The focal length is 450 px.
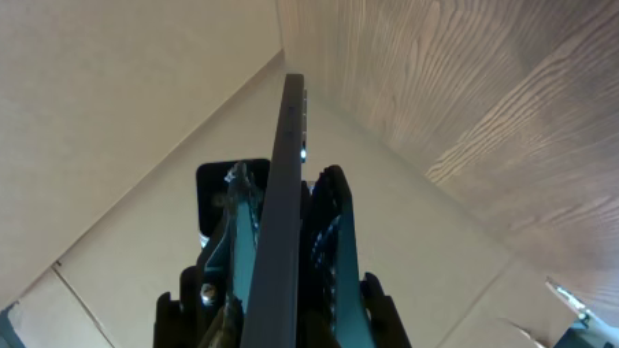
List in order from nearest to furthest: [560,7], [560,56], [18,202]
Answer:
[560,7] < [560,56] < [18,202]

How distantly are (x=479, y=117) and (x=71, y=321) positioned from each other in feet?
2.51

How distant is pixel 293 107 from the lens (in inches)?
5.93

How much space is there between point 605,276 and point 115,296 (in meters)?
0.80

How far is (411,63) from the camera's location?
58.6cm

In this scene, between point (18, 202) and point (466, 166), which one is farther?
point (466, 166)

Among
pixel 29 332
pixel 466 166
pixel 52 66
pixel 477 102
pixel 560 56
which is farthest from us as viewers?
pixel 29 332

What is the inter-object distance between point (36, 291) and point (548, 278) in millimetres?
944

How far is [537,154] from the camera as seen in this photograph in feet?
1.80

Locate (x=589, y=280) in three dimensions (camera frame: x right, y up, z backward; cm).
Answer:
(43.7, -16.6, -71.8)

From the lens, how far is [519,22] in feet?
1.33

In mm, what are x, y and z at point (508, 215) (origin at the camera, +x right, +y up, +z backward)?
(324, -68, -743)

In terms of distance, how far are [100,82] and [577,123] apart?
0.54 metres

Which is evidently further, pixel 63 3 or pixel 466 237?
pixel 466 237

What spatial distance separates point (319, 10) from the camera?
64.2 centimetres

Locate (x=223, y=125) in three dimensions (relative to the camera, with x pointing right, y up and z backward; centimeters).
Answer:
(-17.2, 9.8, -88.2)

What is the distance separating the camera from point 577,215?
0.59m

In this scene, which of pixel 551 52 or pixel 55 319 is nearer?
pixel 551 52

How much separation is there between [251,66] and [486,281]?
1.978 ft

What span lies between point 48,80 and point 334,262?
478 mm

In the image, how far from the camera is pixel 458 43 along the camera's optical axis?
1.601 feet

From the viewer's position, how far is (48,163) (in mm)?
580

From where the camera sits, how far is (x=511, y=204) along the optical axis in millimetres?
704
